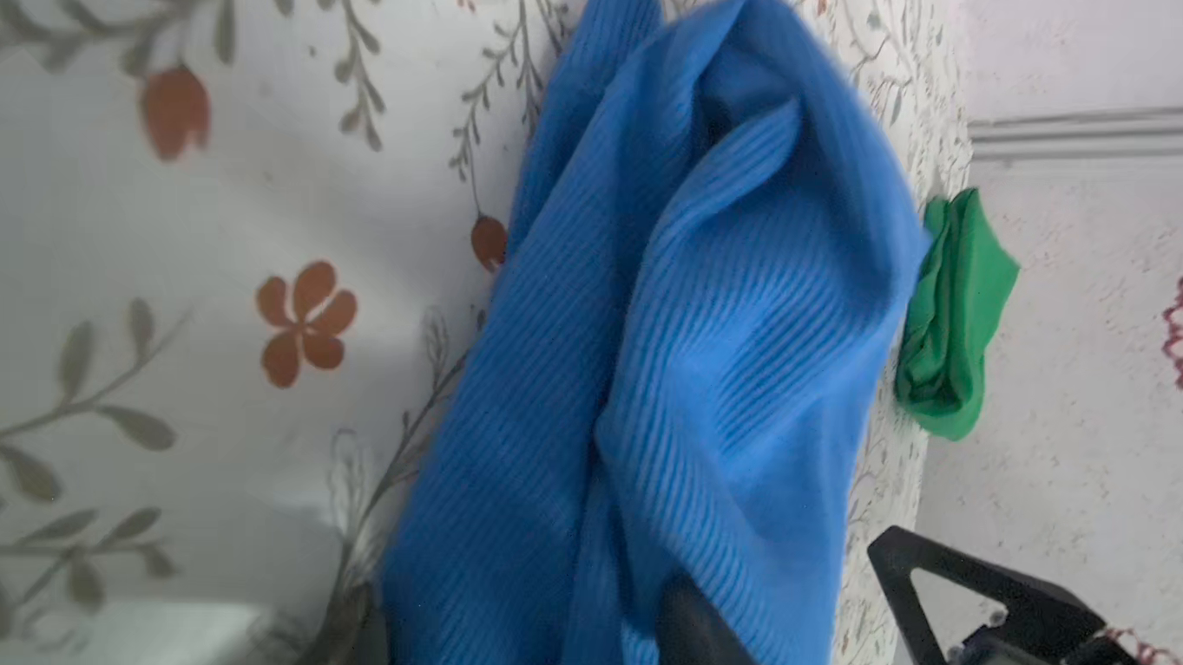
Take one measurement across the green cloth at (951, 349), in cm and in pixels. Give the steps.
Physical span ≈ 17.1 cm
Edge pixels: (937, 433), (979, 199)
Apparent span = √((979 - 937)² + (433 - 199)²) = 238 px
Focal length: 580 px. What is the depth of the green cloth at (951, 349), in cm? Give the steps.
Depth = focal length × physical span / apparent span = 580 × 17.1 / 238 = 41.7 cm
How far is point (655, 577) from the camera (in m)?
0.09
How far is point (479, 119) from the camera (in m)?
0.10
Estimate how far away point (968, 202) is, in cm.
44.6
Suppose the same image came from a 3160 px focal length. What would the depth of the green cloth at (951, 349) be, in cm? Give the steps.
Depth = focal length × physical span / apparent span = 3160 × 17.1 / 238 = 227.0 cm
